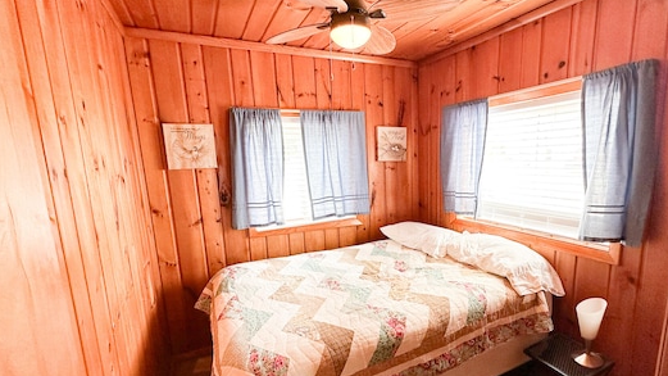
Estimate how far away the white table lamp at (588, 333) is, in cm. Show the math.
Opposite edges: (592, 297), (588, 368)
True size ≈ 36.8 cm
Size in the image = √((592 − 588)² + (368 − 297)²) = 71 px
Focal length ≈ 330 px
Depth = focal length × true size ÷ size in the image = 330 × 36.8 ÷ 71 = 171.0 cm
